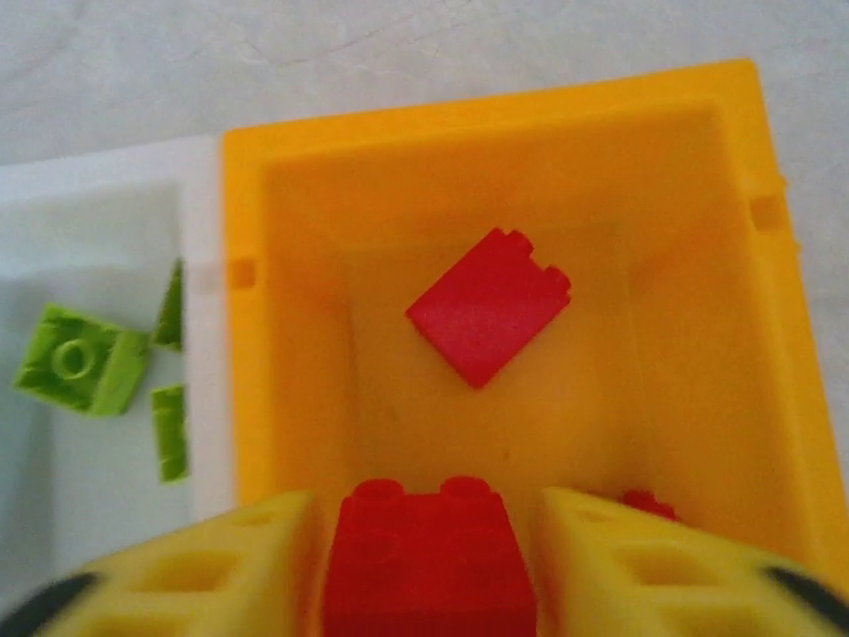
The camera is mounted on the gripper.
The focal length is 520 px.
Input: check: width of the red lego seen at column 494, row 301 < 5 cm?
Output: yes
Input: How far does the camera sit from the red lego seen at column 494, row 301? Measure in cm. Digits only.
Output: 15.3
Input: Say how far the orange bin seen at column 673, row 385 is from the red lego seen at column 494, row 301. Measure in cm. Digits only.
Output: 5.9
